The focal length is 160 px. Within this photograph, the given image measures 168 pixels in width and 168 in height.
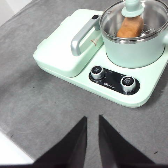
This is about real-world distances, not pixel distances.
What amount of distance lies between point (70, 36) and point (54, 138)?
0.287m

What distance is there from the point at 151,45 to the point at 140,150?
8.81 inches

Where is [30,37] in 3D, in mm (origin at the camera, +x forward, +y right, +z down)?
(693, -229, -201)

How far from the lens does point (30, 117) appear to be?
1.485ft

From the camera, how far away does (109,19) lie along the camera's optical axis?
1.241 feet

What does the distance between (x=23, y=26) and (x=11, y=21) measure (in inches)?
4.55

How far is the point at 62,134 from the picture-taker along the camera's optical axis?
396mm

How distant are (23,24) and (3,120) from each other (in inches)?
19.76

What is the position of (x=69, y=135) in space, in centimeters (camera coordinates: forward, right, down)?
(9.2, -0.8, 3.0)

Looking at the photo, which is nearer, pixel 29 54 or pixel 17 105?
pixel 17 105

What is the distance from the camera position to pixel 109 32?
0.378 metres

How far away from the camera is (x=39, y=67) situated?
0.563 meters

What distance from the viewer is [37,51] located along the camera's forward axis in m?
0.478

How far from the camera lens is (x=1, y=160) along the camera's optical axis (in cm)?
40.2

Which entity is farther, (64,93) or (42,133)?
(64,93)

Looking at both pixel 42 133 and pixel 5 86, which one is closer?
pixel 42 133

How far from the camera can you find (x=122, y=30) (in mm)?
364
